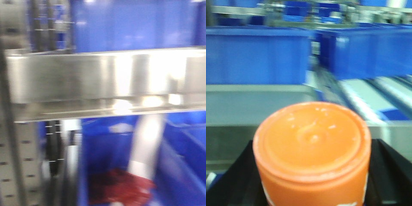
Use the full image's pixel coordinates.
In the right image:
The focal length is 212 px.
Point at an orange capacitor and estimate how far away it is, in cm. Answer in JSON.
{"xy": [312, 151], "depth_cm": 7.9}
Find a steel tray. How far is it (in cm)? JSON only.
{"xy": [240, 107], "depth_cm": 48.8}
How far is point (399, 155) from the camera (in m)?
0.10
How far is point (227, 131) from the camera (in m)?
0.35
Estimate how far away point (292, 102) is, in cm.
51.9
